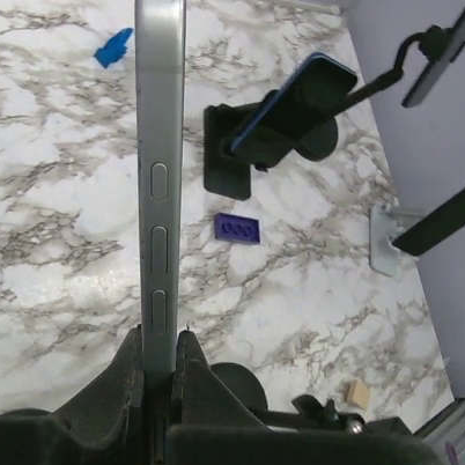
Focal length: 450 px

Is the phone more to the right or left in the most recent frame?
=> Right.
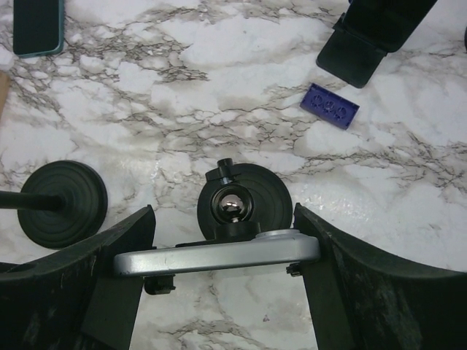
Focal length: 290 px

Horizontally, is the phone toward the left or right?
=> Left.
